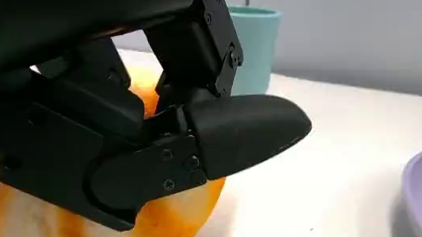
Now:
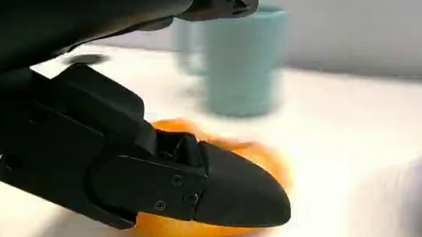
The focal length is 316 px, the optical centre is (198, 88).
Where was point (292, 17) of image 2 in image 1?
[290, 25]
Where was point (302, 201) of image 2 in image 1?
[293, 197]
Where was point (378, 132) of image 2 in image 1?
[372, 137]
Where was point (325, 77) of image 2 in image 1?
[321, 85]
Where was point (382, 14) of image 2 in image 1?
[378, 24]
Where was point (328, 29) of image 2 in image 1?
[325, 38]
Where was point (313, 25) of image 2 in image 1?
[311, 34]
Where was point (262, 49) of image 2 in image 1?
[258, 49]
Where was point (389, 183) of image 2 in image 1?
[382, 183]
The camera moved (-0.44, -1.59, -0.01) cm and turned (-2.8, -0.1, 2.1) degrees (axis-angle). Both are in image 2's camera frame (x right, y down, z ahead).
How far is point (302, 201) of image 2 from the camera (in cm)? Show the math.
In image 1: (293, 197)
Lens distortion: small
Corrected for the turn = (293, 197) rotated by (2.8, 0.1, -2.1) degrees = (296, 177)
Parallax in y = 177 - 201 = -24 px
Pixels from centre = 177 - 88 = 89 px
Depth = (focal length * move down - pixels from centre * move ahead) / parallax = (316 * (-1.59) - 89 * (-0.01)) / (-24) = (-502.44 - (-0.89)) / (-24) = -501.55 / (-24) = 20.9 cm
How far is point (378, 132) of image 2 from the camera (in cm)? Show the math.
In image 1: (372, 137)
Lens distortion: small
Corrected for the turn = (372, 137) rotated by (2.8, 0.1, -2.1) degrees = (373, 115)
Parallax in y = 115 - 132 = -17 px
Pixels from centre = 115 - 88 = 27 px
Depth = (focal length * move down - pixels from centre * move ahead) / parallax = (316 * (-1.59) - 27 * (-0.01)) / (-17) = (-502.44 - (-0.27)) / (-17) = -502.17 / (-17) = 29.5 cm
